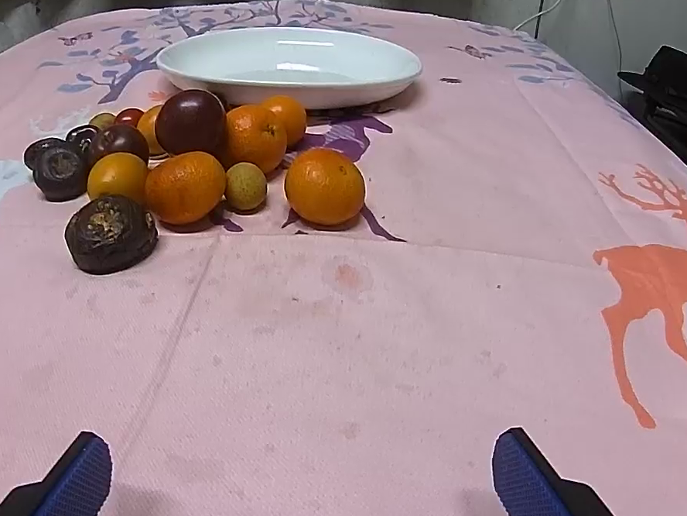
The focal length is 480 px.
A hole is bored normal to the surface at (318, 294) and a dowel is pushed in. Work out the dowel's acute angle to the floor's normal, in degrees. 0
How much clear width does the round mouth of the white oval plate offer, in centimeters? 24.1
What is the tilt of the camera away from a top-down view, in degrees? 53
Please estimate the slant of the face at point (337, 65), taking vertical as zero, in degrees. 81
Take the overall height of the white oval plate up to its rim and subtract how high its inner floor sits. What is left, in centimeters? 3.0
